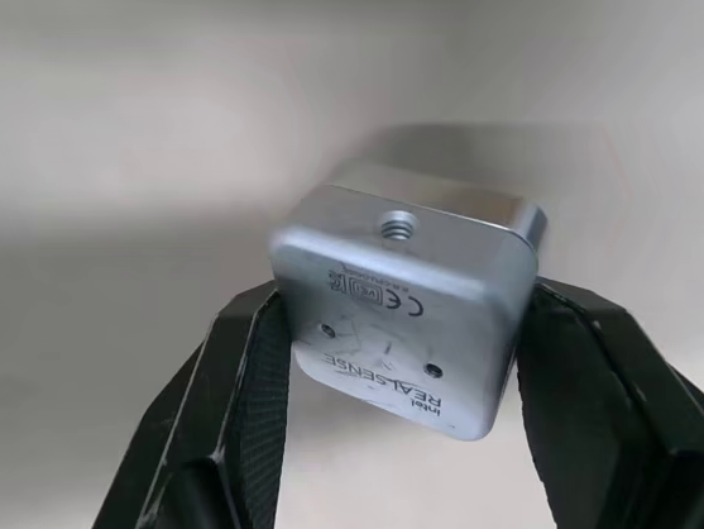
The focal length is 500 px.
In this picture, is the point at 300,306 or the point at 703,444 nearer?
the point at 703,444

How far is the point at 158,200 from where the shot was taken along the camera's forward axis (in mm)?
101

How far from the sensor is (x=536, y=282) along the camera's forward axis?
0.301ft

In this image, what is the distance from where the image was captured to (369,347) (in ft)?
0.30

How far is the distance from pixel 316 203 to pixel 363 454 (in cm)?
5.8

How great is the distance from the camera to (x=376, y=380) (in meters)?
0.10

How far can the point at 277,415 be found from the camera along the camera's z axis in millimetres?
84

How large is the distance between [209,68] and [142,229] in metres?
0.04

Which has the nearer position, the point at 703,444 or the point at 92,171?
the point at 703,444

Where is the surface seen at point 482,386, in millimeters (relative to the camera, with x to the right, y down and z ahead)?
(23, 21, 87)

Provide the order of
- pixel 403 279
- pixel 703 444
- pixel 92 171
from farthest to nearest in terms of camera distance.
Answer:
pixel 92 171, pixel 403 279, pixel 703 444

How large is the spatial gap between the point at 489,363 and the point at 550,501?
2.4 centimetres

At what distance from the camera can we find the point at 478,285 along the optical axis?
7.4 cm

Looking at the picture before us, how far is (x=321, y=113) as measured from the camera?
0.11 meters

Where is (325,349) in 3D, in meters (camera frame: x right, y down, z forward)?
(-0.005, 0.017, 0.097)

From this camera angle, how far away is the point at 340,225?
83 millimetres

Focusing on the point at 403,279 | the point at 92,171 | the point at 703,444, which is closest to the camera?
the point at 703,444

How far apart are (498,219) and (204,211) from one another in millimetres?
59

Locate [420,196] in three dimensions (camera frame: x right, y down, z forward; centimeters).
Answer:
(1.2, -1.2, 8.6)

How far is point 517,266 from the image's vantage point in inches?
3.05

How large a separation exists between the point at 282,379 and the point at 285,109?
0.06 metres

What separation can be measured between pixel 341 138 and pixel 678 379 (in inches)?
2.97

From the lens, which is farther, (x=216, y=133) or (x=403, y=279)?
(x=216, y=133)
